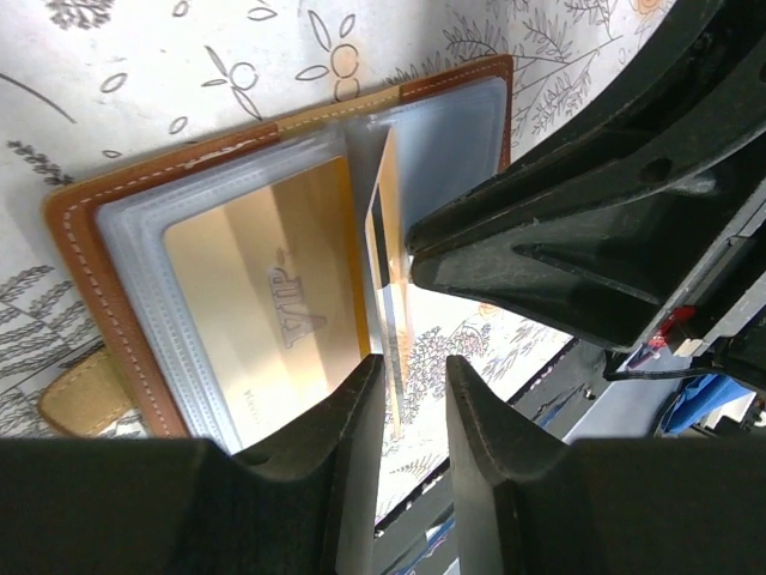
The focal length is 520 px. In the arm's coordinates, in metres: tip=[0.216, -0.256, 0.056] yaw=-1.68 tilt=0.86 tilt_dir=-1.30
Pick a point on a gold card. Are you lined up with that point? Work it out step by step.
Gold card: at (265, 252)
Spot straight below the gripper: (344, 312)
Gap right in the image ≈ -0.025 m
Gap up in the image ≈ 0.033 m
Image right, in the arm's axes = (cos(yaw), sin(yaw)) = (cos(-1.68), sin(-1.68)) = (-0.109, -0.994)
Image up, in the arm's axes = (-sin(yaw), cos(yaw)) = (0.994, -0.109)
Move = gap right × image right + gap up × image up = -0.025 × (-0.109, -0.994) + 0.033 × (0.994, -0.109) = (0.036, 0.021) m
Target = tip + move = (0.216, -0.256) + (0.036, 0.021) = (0.252, -0.235) m
Distance to move = √(0.036² + 0.021²) = 0.042 m
Lined up (within 0.02 m)? 0.042 ≥ 0.02, so no
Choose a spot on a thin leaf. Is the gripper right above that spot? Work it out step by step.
Thin leaf: at (315, 72)
Spot straight below the gripper: (344, 312)
Gap right in the image ≈ 0.006 m (measured in the arm's xy plane; from this camera angle, the point appears left of the landing spot)
Gap up in the image ≈ 0.070 m
Image right, in the arm's axes = (cos(yaw), sin(yaw)) = (cos(-1.68), sin(-1.68)) = (-0.109, -0.994)
Image up, in the arm's axes = (-sin(yaw), cos(yaw)) = (0.994, -0.109)
Move = gap right × image right + gap up × image up = 0.006 × (-0.109, -0.994) + 0.070 × (0.994, -0.109) = (0.069, -0.014) m
Target = tip + move = (0.216, -0.256) + (0.069, -0.014) = (0.285, -0.270) m
Distance to move = √(0.069² + (-0.014)²) = 0.070 m
Lined up (within 0.02 m)? 0.070 ≥ 0.02, so no
